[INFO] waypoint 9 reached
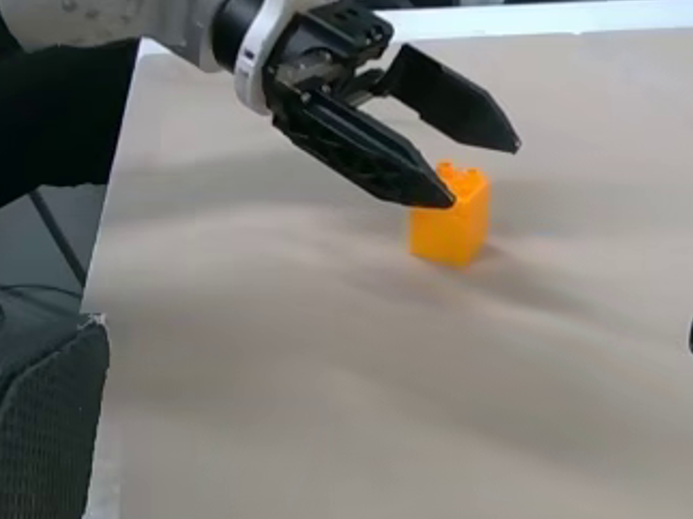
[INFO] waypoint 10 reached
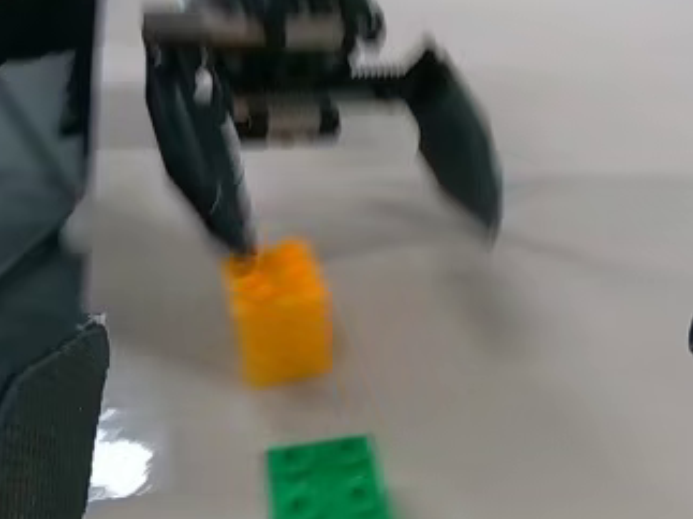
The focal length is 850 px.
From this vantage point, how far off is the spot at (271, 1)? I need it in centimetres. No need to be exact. about 27 cm
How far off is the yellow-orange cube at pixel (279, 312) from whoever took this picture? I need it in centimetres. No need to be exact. about 27 cm
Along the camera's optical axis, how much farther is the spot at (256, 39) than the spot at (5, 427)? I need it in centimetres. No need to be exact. about 21 cm
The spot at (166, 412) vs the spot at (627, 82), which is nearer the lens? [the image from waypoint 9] the spot at (166, 412)
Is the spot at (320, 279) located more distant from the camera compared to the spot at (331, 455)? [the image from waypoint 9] yes
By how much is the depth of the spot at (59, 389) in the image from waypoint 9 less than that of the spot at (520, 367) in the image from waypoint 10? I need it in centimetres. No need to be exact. 21 cm
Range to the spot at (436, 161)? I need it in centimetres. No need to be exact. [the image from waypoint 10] about 32 cm
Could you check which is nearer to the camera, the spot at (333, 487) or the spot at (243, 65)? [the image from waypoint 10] the spot at (333, 487)
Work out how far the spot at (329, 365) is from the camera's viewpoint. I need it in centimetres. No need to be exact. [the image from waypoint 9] about 35 cm
